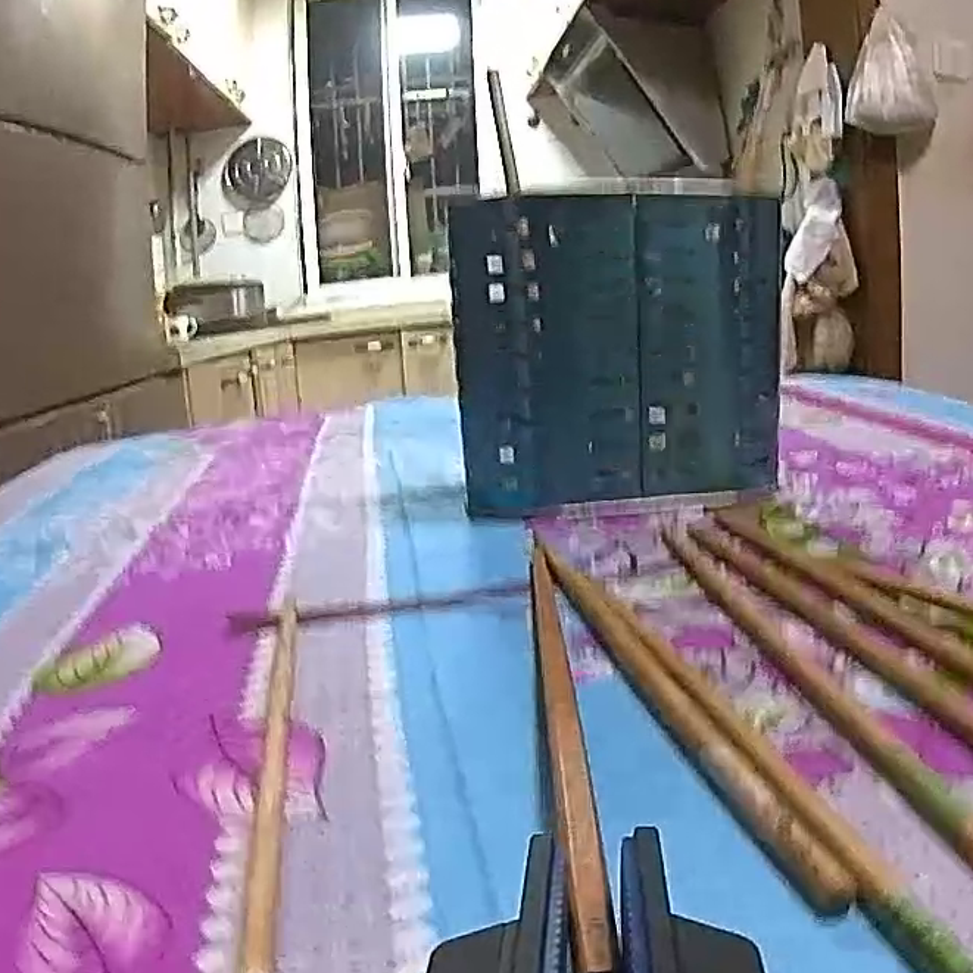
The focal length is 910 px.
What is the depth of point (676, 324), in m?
0.364
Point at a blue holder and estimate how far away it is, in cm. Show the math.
Location: (614, 355)
Edge pixels: (455, 360), (778, 333)
Size in pixels = √((778 - 455)² + (360 - 333)²) = 324 px
Actual size ≈ 14.0 cm
Depth = focal length × actual size / size in pixels = 910 × 14.0 / 324 = 39.3 cm
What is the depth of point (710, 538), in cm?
34.5
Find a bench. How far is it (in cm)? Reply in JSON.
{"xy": [3, 797], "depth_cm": 18.3}
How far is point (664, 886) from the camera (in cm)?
10.8
